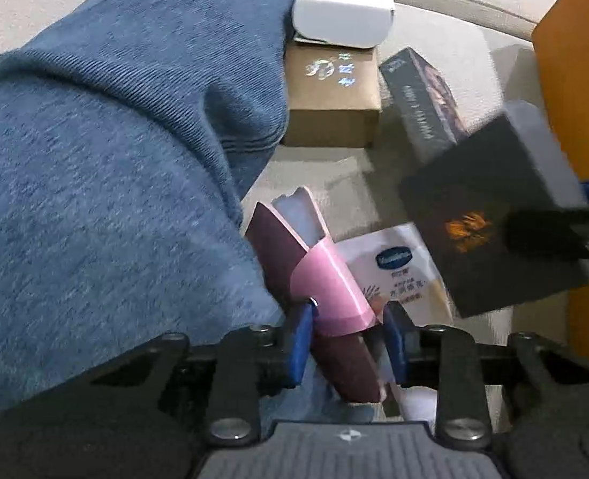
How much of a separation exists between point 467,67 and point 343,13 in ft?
0.454

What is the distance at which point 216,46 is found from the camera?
0.160m

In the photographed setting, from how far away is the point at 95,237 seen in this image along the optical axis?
105mm

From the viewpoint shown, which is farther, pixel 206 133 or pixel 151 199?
pixel 206 133

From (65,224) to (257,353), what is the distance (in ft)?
0.209

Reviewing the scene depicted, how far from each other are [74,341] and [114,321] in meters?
0.014

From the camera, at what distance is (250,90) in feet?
0.564

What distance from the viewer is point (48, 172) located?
0.100 metres

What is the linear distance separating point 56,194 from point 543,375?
129 millimetres

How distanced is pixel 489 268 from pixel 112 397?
6.50 inches

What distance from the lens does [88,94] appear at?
0.113m

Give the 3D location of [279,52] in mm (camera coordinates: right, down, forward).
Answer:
(-11, -100, 201)

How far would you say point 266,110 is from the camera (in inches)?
7.06

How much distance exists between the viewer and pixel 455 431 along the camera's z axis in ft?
0.191

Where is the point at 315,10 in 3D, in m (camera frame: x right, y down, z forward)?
(0.008, -0.130, 0.205)

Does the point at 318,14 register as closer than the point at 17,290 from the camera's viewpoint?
No

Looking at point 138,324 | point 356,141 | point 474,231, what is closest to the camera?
point 138,324

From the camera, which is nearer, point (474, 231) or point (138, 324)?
point (138, 324)

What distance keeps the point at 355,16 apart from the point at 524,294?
0.176m

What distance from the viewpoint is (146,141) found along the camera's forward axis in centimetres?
12.1

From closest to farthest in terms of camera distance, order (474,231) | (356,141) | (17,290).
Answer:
(17,290) → (474,231) → (356,141)

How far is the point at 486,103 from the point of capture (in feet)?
0.900

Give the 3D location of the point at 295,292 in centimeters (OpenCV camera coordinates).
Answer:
(0.0, 2.0, 15.0)
